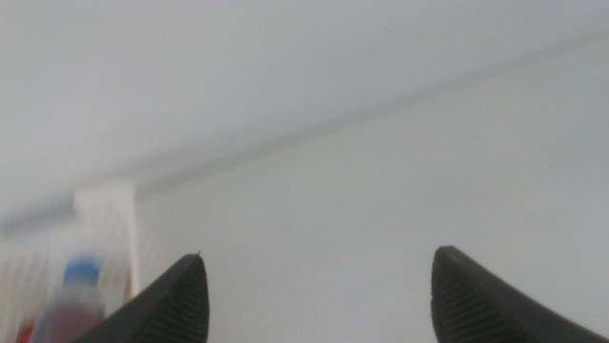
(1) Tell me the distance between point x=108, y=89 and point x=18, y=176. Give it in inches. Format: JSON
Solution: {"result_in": 6.3}
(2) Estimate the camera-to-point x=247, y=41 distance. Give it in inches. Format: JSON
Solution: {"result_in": 17.0}
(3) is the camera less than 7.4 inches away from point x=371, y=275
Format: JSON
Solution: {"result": false}
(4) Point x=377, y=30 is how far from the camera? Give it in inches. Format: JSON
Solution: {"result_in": 18.7}
